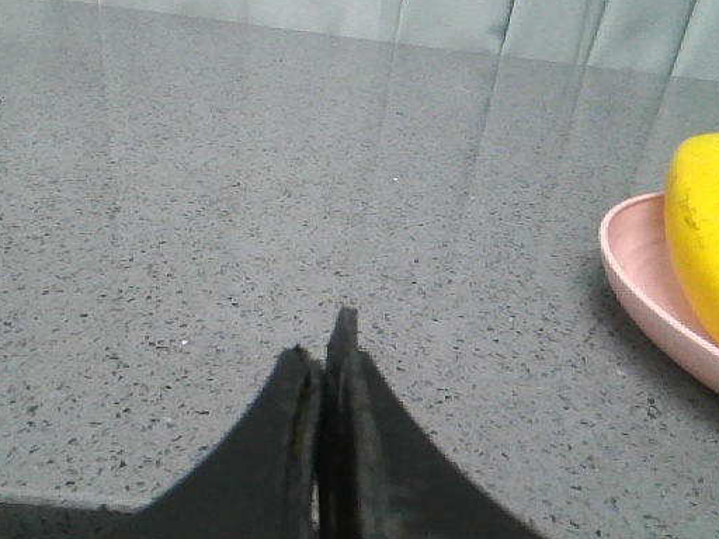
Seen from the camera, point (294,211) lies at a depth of 343 millimetres.
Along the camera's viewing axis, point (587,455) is 220 millimetres out.
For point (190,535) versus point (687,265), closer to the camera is point (190,535).
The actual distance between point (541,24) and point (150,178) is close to 532 millimetres.
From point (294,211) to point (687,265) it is 176 millimetres.
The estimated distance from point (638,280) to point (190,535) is 275 millimetres.
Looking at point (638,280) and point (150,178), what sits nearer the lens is point (638,280).
